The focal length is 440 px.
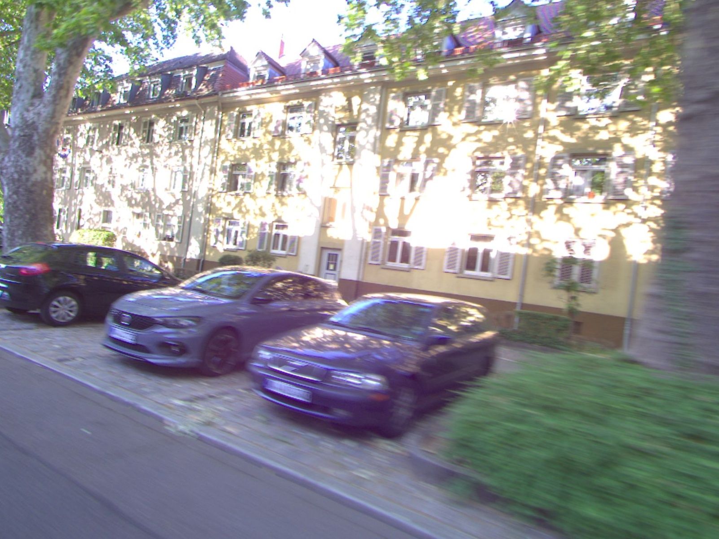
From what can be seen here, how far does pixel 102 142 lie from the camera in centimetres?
3092

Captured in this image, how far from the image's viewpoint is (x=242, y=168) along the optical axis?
81.6 feet

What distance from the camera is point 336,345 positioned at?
462 cm

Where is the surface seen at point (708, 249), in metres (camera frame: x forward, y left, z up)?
(4.03, -3.14, 0.18)

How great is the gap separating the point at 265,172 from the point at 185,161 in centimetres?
626

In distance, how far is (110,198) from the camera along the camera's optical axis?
30.0 m

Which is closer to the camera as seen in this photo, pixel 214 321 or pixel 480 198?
pixel 214 321

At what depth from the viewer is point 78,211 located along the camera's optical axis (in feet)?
104

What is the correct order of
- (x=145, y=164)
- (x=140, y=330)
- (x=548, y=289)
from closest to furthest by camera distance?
(x=140, y=330), (x=548, y=289), (x=145, y=164)

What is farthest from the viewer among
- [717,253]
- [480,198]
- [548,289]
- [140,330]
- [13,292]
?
[480,198]

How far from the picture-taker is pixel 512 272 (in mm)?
16511

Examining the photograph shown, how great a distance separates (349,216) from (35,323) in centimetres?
1377

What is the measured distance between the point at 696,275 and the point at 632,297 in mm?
11858

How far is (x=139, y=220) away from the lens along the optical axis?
2848 cm

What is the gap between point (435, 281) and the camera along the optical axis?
18.0 metres

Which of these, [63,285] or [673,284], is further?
[63,285]

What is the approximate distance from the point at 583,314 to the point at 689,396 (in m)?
12.4

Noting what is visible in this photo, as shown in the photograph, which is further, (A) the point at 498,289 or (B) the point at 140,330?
(A) the point at 498,289

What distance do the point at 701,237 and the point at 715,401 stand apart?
1.42 metres

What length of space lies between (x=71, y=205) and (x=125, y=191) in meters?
6.57

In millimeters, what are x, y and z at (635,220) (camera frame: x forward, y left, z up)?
(14718, -9036, 1527)

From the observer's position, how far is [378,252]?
1944 cm

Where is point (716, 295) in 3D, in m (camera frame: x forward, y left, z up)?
(3.98, -3.17, -0.23)
